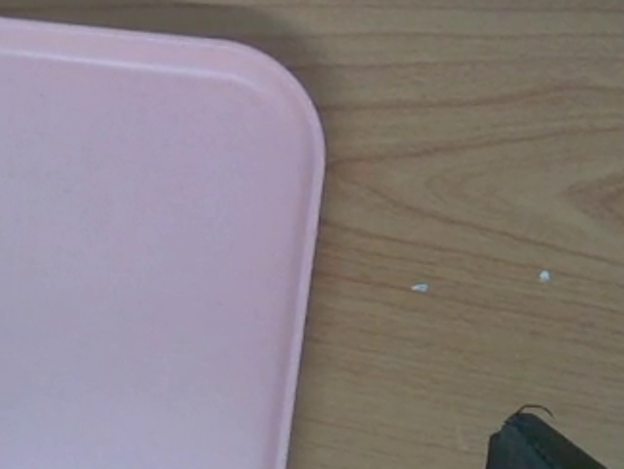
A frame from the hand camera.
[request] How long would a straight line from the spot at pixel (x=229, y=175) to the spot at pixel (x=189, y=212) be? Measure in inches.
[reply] Just about 0.6 inches.
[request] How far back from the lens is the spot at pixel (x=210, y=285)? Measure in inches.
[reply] Depth: 8.9 inches.
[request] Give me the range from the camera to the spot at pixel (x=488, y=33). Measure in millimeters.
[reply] It's about 228 millimeters away.
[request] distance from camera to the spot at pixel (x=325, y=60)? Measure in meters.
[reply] 0.228 meters, roughly.
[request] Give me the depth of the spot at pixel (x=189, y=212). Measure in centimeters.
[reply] Around 22.5 centimeters.
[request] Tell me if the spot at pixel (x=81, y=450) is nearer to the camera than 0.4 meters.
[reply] yes
